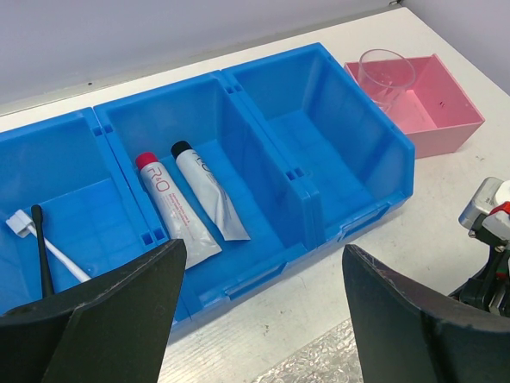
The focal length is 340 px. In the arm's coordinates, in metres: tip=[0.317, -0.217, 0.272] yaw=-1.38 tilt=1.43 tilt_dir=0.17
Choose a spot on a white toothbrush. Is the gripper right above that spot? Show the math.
White toothbrush: at (20, 222)
Going straight down, the gripper lands at: (237, 348)
Gap right in the image ≈ -0.255 m
Gap up in the image ≈ 0.118 m
Image right, in the arm's axes = (cos(yaw), sin(yaw)) = (cos(-1.38), sin(-1.38)) = (0.190, -0.982)
Image up, in the arm's axes = (-sin(yaw), cos(yaw)) = (0.982, 0.190)
Move = gap right * image right + gap up * image up = -0.255 * (0.190, -0.982) + 0.118 * (0.982, 0.190) = (0.067, 0.273) m
Target = tip + move = (0.317, -0.217) + (0.067, 0.273) = (0.384, 0.056) m
Length of the move = sqrt(0.067^2 + 0.273^2) = 0.281 m
Lined up (within 0.02 m)? 0.281 >= 0.02, so no
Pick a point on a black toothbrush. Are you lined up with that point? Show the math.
Black toothbrush: at (35, 210)
Going straight down, the gripper lands at: (237, 348)
Gap right in the image ≈ -0.242 m
Gap up in the image ≈ 0.131 m
Image right, in the arm's axes = (cos(yaw), sin(yaw)) = (cos(-1.38), sin(-1.38)) = (0.190, -0.982)
Image up, in the arm's axes = (-sin(yaw), cos(yaw)) = (0.982, 0.190)
Move = gap right * image right + gap up * image up = -0.242 * (0.190, -0.982) + 0.131 * (0.982, 0.190) = (0.083, 0.263) m
Target = tip + move = (0.317, -0.217) + (0.083, 0.263) = (0.400, 0.046) m
Length of the move = sqrt(0.083^2 + 0.263^2) = 0.276 m
Lined up (within 0.02 m)? 0.276 >= 0.02, so no
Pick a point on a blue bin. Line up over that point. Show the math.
Blue bin: at (58, 166)
Going straight down, the gripper lands at: (237, 348)
Gap right in the image ≈ -0.218 m
Gap up in the image ≈ 0.173 m
Image right, in the arm's axes = (cos(yaw), sin(yaw)) = (cos(-1.38), sin(-1.38)) = (0.190, -0.982)
Image up, in the arm's axes = (-sin(yaw), cos(yaw)) = (0.982, 0.190)
Move = gap right * image right + gap up * image up = -0.218 * (0.190, -0.982) + 0.173 * (0.982, 0.190) = (0.128, 0.247) m
Target = tip + move = (0.317, -0.217) + (0.128, 0.247) = (0.445, 0.030) m
Length of the move = sqrt(0.128^2 + 0.247^2) = 0.278 m
Lined up already (within 0.02 m)? 0.278 >= 0.02, so no
